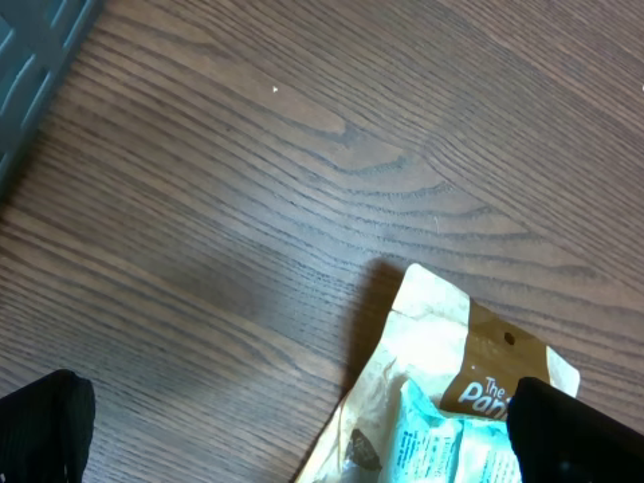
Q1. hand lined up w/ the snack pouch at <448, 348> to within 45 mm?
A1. No

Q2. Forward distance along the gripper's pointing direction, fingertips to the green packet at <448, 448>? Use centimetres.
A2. Roughly 6.5 cm

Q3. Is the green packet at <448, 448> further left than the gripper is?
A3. No

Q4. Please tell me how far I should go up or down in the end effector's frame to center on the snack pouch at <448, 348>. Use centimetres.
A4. Down 7.1 cm

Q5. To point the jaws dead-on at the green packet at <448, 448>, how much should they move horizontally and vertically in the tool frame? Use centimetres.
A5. Right 7.0 cm / down 9.9 cm

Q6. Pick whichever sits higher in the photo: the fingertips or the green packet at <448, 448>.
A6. The fingertips

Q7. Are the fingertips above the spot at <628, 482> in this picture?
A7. Yes

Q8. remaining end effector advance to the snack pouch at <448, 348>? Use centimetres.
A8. Roughly 10.2 cm

